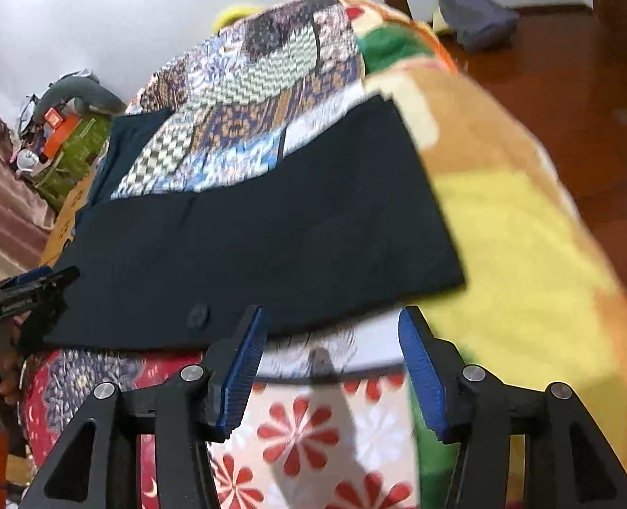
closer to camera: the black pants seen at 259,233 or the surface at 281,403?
the surface at 281,403

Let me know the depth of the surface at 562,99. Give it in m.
approximately 0.769 meters

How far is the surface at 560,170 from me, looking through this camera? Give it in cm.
approximately 68.2 centimeters

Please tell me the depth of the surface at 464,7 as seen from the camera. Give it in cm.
approximately 93.4 centimeters

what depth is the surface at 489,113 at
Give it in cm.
approximately 21.3 centimeters

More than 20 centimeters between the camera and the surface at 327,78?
yes

